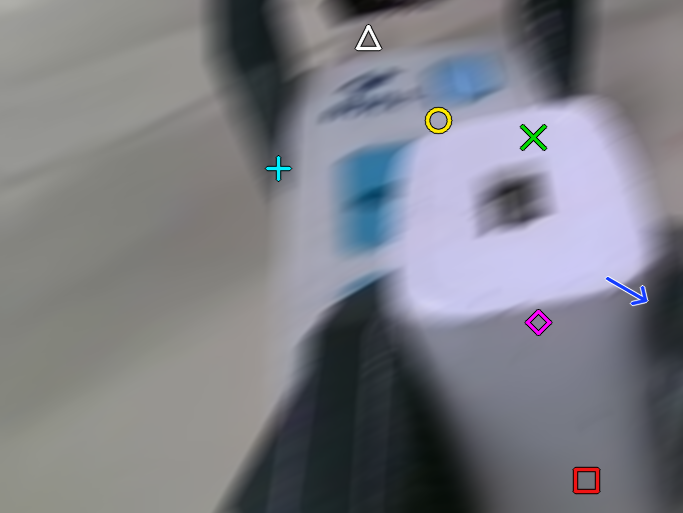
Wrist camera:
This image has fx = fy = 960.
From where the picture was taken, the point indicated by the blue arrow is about 3.0 inches away.
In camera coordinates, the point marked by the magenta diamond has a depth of 2.9 inches.
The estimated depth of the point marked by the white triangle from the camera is 12.6 inches.
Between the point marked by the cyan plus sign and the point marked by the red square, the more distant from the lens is the point marked by the cyan plus sign.
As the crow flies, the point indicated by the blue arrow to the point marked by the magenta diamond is 0.4 inches.
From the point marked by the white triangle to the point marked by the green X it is 9.1 inches.
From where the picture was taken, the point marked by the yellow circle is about 7.5 inches away.
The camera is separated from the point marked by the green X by 3.8 inches.
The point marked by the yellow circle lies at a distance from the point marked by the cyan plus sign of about 1.7 inches.
